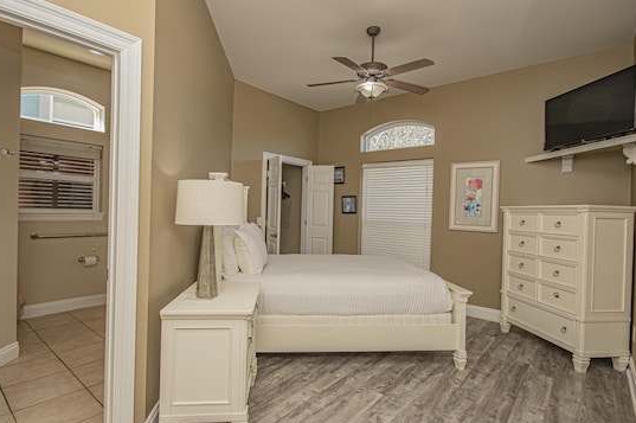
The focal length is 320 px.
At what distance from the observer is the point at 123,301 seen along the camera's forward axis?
150 centimetres

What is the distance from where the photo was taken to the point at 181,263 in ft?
7.07

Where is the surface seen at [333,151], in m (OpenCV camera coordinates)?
(0.26, -1.03, 5.43)

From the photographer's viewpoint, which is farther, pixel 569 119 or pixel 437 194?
pixel 437 194

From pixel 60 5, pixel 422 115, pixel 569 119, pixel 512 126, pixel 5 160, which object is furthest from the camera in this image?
pixel 422 115

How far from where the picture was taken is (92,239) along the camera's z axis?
3.90 meters

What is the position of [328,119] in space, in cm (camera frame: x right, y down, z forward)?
(18, -159, 549)

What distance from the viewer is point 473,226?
13.2 feet

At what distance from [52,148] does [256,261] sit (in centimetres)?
296

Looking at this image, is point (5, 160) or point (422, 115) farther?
point (422, 115)

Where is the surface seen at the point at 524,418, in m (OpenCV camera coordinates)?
(1.28, 1.29, 1.99)

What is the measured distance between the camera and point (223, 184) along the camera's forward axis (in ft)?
5.76

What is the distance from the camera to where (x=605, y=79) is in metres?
2.81

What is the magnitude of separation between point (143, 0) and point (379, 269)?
8.52 feet

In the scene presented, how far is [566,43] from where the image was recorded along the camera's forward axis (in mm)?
3173

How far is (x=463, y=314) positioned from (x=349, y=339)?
95 cm

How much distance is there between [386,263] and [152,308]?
232 centimetres

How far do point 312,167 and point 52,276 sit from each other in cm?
374

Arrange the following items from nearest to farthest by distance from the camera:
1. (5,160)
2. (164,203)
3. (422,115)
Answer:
1. (164,203)
2. (5,160)
3. (422,115)

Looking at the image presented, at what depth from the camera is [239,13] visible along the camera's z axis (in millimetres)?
2825

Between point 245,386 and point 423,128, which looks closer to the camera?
point 245,386

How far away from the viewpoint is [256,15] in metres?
2.86

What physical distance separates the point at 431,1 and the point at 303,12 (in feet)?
3.51
